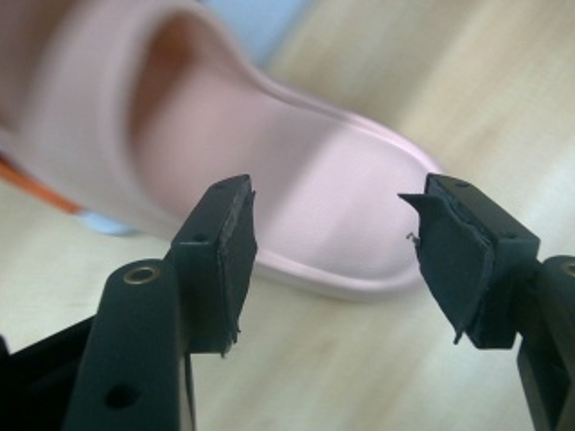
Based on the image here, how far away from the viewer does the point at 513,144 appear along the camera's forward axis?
7.86 inches

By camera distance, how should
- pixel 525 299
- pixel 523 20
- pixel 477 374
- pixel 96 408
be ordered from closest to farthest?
pixel 96 408
pixel 525 299
pixel 477 374
pixel 523 20

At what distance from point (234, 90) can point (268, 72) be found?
0.022 meters

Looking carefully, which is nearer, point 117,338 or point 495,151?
point 117,338

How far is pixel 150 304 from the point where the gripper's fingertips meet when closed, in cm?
5.6

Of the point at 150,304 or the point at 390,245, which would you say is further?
the point at 390,245

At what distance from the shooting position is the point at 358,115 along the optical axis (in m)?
0.216

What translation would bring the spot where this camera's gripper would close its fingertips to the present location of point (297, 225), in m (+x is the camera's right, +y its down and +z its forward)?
(-0.006, 0.010, 0.102)

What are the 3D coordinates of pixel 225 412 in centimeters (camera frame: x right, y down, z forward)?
(-3.1, 9.8, 19.7)

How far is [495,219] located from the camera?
0.269 ft

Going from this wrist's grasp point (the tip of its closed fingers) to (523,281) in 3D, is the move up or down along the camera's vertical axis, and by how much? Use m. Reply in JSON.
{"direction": "down", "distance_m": 0.018}

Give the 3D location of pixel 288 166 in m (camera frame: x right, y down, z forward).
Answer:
(0.001, -0.027, 0.216)

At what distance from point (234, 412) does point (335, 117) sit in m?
0.163

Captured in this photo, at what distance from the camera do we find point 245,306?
0.673 ft

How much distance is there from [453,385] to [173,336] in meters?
0.168

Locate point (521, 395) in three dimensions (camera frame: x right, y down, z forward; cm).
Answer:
(11.2, 8.6, 17.7)

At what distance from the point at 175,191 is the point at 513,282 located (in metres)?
0.181

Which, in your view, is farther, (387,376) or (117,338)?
(387,376)

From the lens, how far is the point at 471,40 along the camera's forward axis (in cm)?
21.4

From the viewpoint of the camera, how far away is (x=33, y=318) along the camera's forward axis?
22.2cm

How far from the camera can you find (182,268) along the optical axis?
8.1 cm

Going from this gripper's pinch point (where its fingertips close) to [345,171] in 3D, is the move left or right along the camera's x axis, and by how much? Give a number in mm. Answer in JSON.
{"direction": "right", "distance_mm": 20}

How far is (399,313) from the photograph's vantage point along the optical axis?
0.193 meters

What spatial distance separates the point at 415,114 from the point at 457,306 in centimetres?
14.7

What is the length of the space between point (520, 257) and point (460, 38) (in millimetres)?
185

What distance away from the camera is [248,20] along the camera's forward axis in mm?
236

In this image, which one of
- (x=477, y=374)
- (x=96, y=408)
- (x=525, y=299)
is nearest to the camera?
(x=96, y=408)
